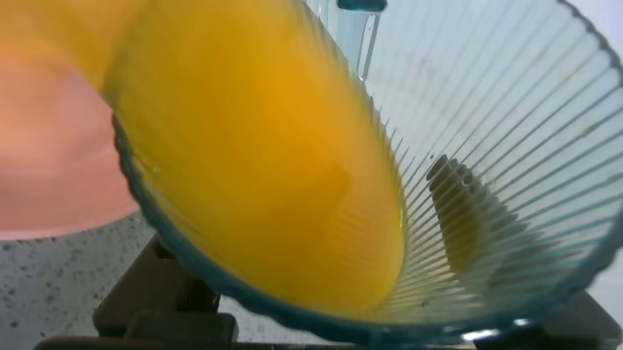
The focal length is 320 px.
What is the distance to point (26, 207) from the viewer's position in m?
0.12

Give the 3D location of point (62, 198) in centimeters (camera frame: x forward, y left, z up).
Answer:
(12.6, 9.9, -0.8)

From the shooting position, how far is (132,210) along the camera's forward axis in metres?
0.12

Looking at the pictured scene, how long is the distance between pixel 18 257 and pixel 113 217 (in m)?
0.08

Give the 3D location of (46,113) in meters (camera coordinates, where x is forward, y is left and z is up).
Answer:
(0.155, 0.130, 0.032)

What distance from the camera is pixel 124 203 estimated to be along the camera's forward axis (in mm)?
125

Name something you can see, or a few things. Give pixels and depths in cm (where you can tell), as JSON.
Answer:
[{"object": "bowl", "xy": [49, 166], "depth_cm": 14.4}, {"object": "ribbed translucent wall", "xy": [506, 126]}, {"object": "liquid", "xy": [253, 155]}]

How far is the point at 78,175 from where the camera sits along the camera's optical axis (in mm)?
140

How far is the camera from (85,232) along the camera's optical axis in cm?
17.6

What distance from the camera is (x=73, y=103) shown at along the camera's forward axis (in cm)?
15.9

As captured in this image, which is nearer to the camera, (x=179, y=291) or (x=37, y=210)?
(x=179, y=291)

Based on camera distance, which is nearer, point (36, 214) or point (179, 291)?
point (179, 291)

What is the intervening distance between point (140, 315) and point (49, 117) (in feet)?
0.47

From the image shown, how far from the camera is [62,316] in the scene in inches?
6.50

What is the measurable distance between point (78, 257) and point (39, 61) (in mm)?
102

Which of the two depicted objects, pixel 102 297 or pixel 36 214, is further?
pixel 102 297

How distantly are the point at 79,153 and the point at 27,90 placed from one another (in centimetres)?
4.0

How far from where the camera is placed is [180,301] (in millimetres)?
72
